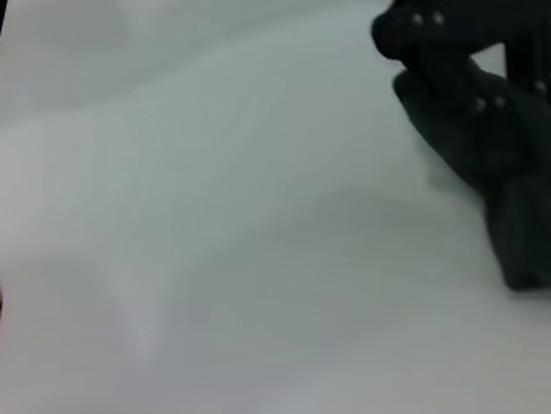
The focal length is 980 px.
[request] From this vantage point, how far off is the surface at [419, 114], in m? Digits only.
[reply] 0.406
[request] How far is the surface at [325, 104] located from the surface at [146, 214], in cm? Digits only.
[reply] 10.8
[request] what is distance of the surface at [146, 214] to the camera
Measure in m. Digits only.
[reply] 0.435
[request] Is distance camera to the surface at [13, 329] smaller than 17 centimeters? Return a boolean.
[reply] False
